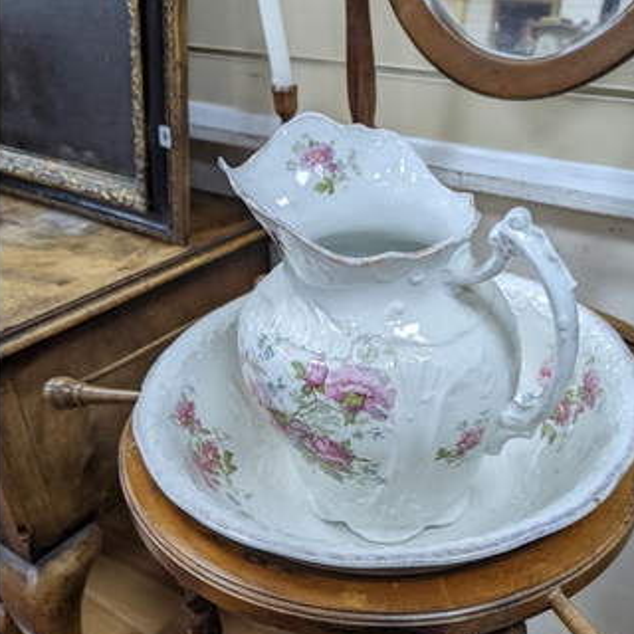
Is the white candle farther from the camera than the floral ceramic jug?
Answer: Yes
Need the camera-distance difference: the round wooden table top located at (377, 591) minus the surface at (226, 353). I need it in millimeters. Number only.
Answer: -215
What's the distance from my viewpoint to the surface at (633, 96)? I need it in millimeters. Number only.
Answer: 884
